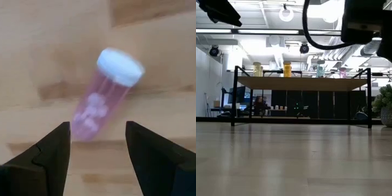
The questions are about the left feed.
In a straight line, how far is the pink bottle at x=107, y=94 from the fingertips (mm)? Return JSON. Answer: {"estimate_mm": 25}
